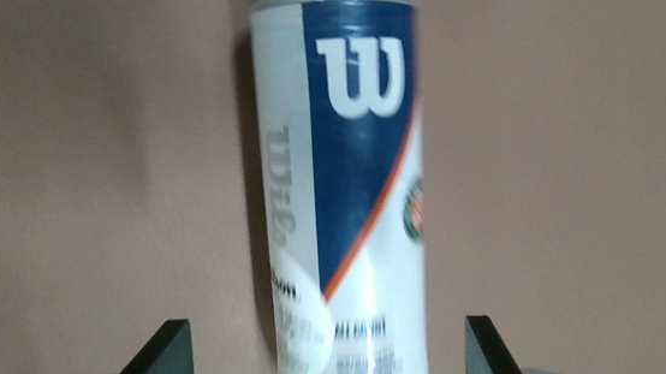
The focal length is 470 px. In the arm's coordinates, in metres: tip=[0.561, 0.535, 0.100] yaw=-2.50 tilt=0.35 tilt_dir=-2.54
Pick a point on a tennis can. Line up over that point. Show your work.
Tennis can: at (346, 214)
Spot straight below the gripper: (303, 285)
Error right in the image ≈ 0.017 m
Error up in the image ≈ 0.031 m
Image right, in the arm's axes = (cos(yaw), sin(yaw)) = (cos(-2.50), sin(-2.50)) = (-0.801, -0.598)
Image up, in the arm's axes = (-sin(yaw), cos(yaw)) = (0.598, -0.801)
Move = error right × image right + error up × image up = 0.017 × (-0.801, -0.598) + 0.031 × (0.598, -0.801) = (0.005, -0.035) m
Target = tip + move = (0.561, 0.535) + (0.005, -0.035) = (0.566, 0.500) m
Length of the move = √(0.005² + (-0.035)²) = 0.035 m
Lined up before the move (within 0.02 m)? 0.035 ≥ 0.02, so no
